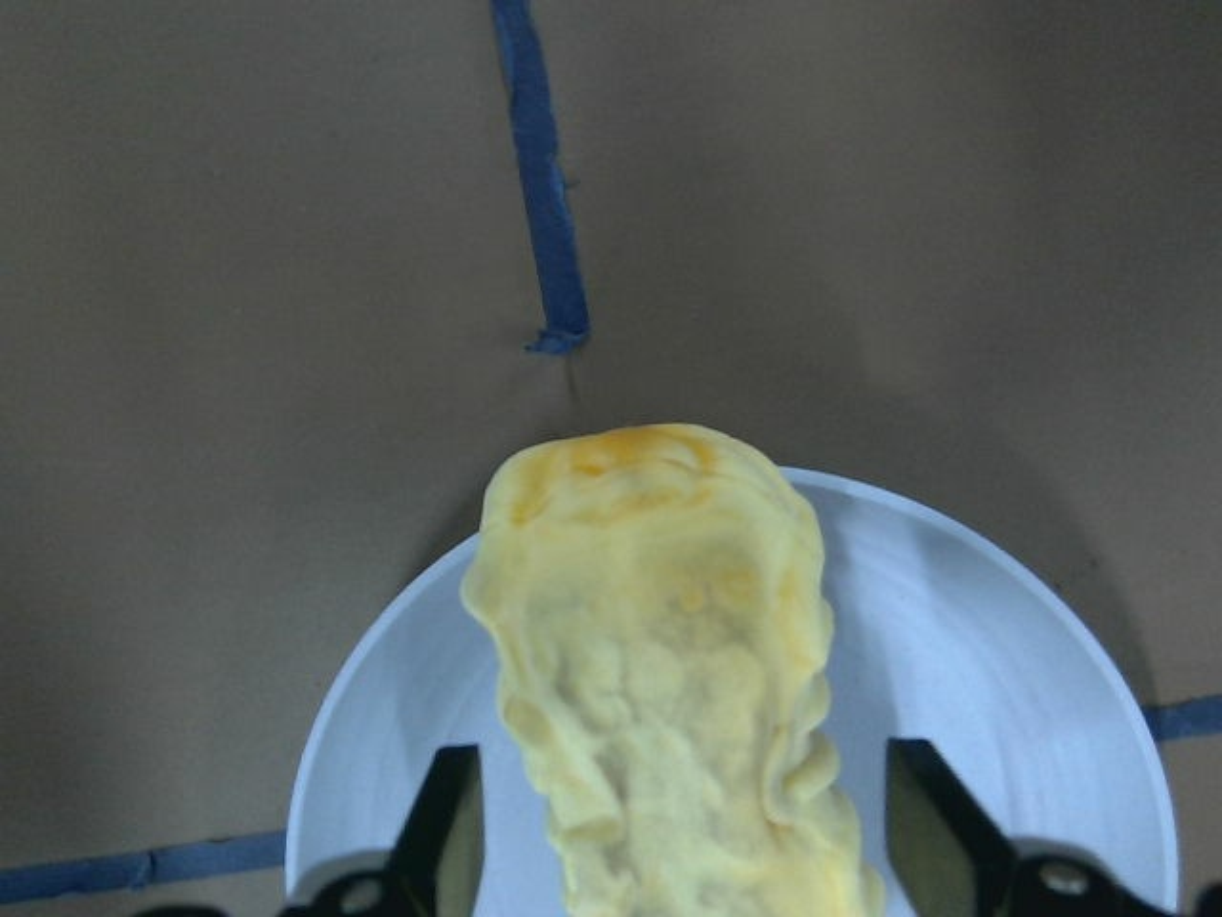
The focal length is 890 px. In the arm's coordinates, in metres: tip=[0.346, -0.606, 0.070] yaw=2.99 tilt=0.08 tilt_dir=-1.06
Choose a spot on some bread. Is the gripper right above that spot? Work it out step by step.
Bread: at (642, 581)
Spot straight below the gripper: (680, 776)
Gap right in the picture: about -0.005 m
Gap up in the picture: about 0.036 m
Picture right, in the arm's axes = (cos(yaw), sin(yaw)) = (cos(2.99), sin(2.99)) = (-0.989, 0.151)
Picture up, in the arm's axes = (-sin(yaw), cos(yaw)) = (-0.151, -0.989)
Move = gap right * picture right + gap up * picture up = -0.005 * (-0.989, 0.151) + 0.036 * (-0.151, -0.989) = (0.000, -0.036) m
Target = tip + move = (0.346, -0.606) + (0.000, -0.036) = (0.346, -0.642) m
Length of the move = sqrt(0.000^2 + (-0.036)^2) = 0.036 m
Lined up (within 0.02 m)? 0.036 >= 0.02, so no
